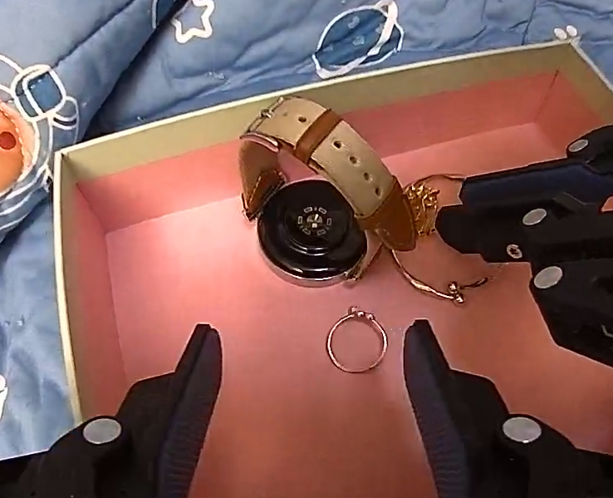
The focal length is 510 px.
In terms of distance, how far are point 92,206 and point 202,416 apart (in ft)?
0.330

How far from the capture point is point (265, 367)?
6.36 inches

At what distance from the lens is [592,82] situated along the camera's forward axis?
168 millimetres

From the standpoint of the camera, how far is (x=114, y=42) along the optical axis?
17.1cm

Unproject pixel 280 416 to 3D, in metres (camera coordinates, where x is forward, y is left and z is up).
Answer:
(0.154, 0.008, -0.052)

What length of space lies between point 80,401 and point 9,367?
66 millimetres

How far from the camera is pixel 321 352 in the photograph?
164 mm

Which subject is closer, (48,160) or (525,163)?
(48,160)

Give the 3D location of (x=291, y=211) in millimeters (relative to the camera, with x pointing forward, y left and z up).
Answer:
(179, 5, 13)

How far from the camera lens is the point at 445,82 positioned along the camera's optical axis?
0.568ft

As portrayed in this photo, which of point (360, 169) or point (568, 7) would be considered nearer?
point (360, 169)

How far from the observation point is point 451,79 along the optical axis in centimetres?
17.2

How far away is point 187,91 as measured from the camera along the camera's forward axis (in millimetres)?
214

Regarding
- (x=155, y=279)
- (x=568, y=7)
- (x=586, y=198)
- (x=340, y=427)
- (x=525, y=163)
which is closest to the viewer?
(x=586, y=198)

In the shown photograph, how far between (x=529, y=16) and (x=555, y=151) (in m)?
0.091

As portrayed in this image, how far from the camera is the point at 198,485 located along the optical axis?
0.143 m

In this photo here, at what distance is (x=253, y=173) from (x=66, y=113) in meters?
0.074

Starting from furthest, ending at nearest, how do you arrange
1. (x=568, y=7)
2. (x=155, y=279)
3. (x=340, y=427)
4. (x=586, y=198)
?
1. (x=568, y=7)
2. (x=155, y=279)
3. (x=340, y=427)
4. (x=586, y=198)

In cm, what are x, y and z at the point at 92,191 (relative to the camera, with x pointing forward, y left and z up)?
(16.3, 7.3, 1.9)

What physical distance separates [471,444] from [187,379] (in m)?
0.054

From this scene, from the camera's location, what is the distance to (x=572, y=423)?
0.150m

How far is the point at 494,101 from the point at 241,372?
0.143m

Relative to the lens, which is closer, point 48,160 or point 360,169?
point 360,169
